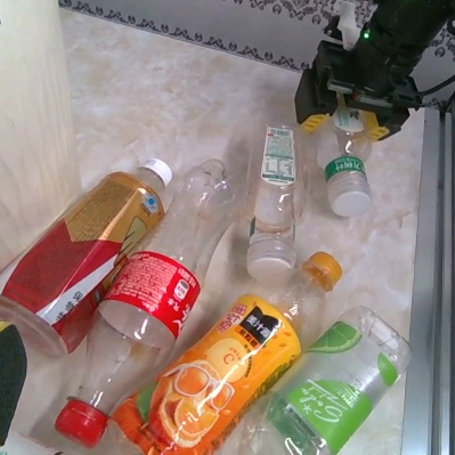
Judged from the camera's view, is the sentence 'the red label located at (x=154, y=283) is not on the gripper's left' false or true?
False
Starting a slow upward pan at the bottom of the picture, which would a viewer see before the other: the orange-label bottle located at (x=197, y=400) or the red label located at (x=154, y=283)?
The orange-label bottle
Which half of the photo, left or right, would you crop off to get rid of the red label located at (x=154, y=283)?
Left
